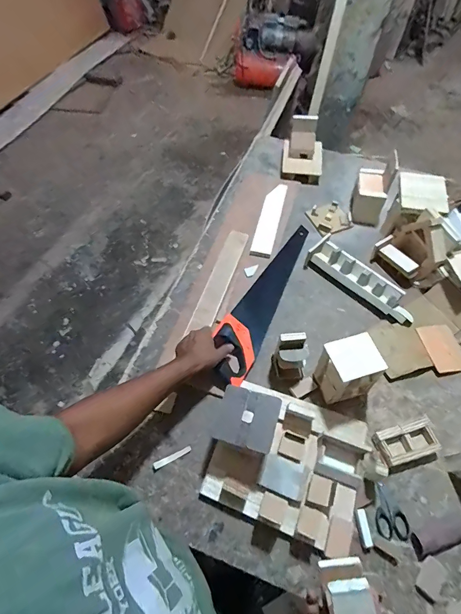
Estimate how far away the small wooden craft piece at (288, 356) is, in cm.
73.2
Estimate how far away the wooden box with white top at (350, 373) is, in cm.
70.7
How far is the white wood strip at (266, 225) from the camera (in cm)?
99.6
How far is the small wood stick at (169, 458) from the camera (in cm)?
67.8
